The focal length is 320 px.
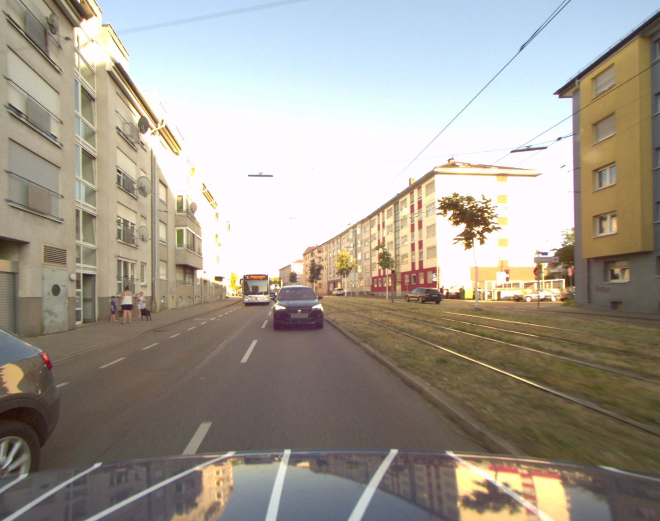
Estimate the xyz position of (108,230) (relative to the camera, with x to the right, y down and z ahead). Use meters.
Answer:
(-10.33, -1.40, 13.57)

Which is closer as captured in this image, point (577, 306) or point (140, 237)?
point (140, 237)

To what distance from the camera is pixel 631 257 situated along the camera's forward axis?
66.0ft

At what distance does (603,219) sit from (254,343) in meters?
23.0

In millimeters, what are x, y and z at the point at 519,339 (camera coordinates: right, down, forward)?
(4962, 2176, 9069)

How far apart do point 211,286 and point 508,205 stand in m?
38.3

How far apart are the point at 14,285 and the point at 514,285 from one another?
4782 centimetres

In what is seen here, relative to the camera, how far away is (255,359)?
7.08 metres

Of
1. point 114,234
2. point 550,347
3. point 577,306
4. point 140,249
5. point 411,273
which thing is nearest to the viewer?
point 550,347

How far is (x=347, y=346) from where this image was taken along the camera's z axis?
8.81 m

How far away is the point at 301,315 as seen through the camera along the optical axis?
11.9 metres

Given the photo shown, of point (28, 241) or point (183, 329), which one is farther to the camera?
point (183, 329)

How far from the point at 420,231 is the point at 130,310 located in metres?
40.0

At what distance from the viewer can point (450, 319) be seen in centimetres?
1401

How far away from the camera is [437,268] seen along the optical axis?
41858mm

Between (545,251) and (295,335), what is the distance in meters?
39.6

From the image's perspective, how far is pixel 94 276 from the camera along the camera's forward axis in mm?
12901

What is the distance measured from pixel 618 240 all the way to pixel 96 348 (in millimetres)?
25900

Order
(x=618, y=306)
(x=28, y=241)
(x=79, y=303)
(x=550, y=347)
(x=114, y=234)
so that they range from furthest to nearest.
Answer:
(x=618, y=306) → (x=114, y=234) → (x=79, y=303) → (x=28, y=241) → (x=550, y=347)

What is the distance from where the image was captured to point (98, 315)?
12.9m

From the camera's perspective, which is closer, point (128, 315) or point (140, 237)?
point (128, 315)

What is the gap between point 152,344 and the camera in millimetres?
8942

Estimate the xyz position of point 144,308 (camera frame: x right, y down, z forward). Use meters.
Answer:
(-9.86, 2.54, 15.32)
